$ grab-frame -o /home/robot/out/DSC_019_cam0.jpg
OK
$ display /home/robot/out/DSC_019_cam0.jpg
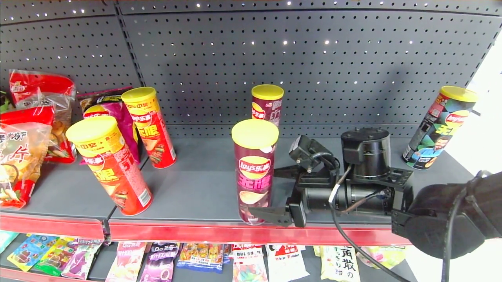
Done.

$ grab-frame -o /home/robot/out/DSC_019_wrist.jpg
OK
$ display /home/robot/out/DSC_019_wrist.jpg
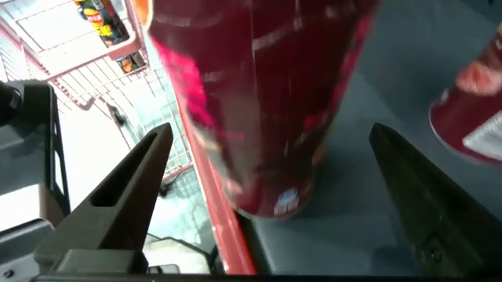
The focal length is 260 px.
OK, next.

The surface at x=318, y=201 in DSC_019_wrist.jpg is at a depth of 0.166m.
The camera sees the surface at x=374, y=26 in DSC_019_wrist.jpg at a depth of 0.254m.
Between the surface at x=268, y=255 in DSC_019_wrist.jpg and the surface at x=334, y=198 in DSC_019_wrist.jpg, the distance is 0.055m.
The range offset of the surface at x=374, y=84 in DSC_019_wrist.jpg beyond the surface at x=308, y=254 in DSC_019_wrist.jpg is 0.066m.
